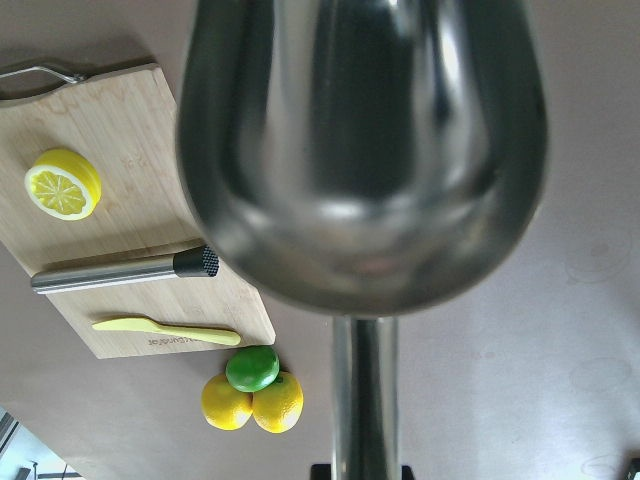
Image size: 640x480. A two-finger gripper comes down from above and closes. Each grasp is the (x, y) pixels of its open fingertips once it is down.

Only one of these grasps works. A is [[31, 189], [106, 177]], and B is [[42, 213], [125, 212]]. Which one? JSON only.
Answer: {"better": "A", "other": "slips"}

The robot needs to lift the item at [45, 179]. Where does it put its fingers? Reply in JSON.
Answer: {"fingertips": [[25, 150], [107, 211]]}

